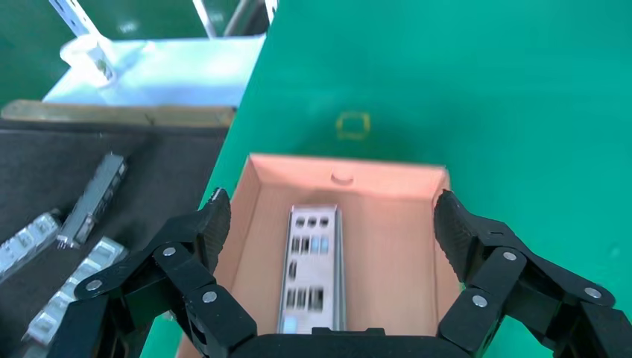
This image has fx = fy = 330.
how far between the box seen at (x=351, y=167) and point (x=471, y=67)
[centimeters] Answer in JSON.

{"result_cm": 23.7}

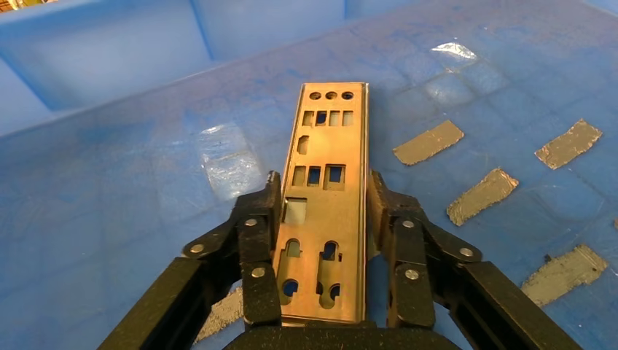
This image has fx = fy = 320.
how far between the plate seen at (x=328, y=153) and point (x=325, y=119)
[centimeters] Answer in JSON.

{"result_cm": 2.8}

